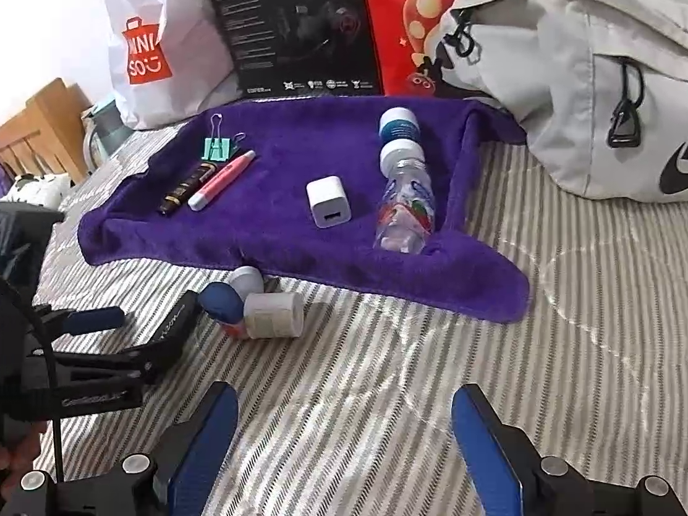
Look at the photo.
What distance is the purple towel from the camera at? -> I'd estimate 9.1 in.
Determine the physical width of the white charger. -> Around 1.1 in across.
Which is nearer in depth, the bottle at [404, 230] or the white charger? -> Closer: the bottle
